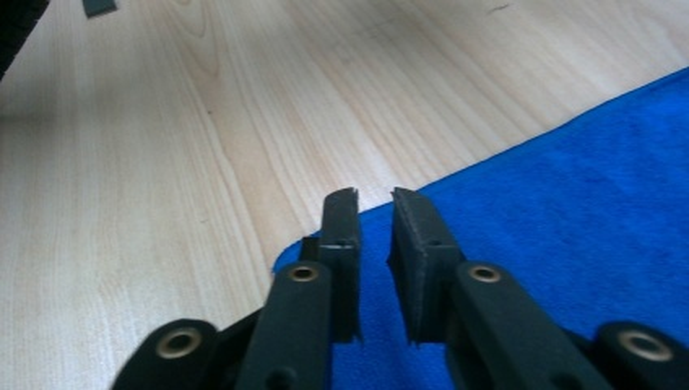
Looking at this photo, is the point at (303, 184) farther from the camera than the point at (374, 80)?
No
Calculate the distance from the cloth seen at (571, 181) to the point at (355, 62). Answer in a sentence.
My estimate is 12 cm.
Let me know the depth of the cloth seen at (571, 181). Tell me briefly.
Estimated at 15 cm.
Could you estimate how far the point at (108, 316) is from the camera? Answer in a sentence.
I'd estimate 14 cm.
I want to know how far the point at (91, 18) is from the point at (374, 80). Tell me briefly.
20 cm
How far is the point at (355, 62) from where the picture was taken? Tell me briefly.
Close to 20 cm.
Work out how far the point at (257, 28) is from the camera's viewpoint. Tell me briefly.
Maybe 22 cm.
